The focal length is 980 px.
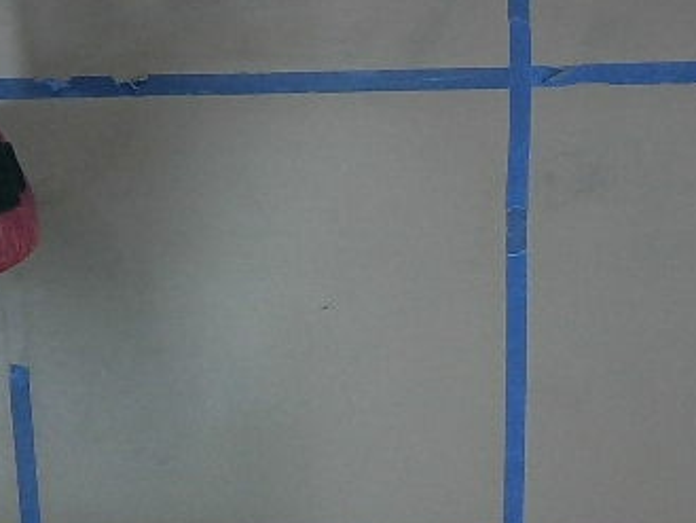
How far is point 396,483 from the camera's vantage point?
1.638 feet

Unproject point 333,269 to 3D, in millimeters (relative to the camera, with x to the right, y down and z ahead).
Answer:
(-7, 4, 476)

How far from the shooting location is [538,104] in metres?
0.456

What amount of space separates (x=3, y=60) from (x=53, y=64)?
0.024m

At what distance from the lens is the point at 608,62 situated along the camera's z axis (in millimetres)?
451

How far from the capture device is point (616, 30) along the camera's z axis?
1.468 feet

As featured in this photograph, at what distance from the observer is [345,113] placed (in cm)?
45.9

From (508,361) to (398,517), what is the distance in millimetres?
98

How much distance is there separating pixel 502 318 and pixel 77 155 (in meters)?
0.219

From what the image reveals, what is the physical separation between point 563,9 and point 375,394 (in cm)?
20.5

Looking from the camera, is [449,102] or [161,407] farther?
[161,407]

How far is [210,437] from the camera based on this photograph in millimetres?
497

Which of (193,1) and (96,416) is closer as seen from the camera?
(193,1)

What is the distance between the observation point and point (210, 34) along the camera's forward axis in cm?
45.3

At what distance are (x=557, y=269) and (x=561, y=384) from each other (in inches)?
2.26

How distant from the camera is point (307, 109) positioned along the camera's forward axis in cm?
45.9

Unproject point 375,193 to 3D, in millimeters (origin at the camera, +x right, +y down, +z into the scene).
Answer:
(13, -32, 467)

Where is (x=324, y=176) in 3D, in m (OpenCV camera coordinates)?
(-0.011, -0.040, 0.466)

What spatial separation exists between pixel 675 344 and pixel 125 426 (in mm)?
273

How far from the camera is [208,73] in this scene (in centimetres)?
45.7

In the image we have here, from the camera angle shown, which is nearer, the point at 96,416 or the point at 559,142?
the point at 559,142
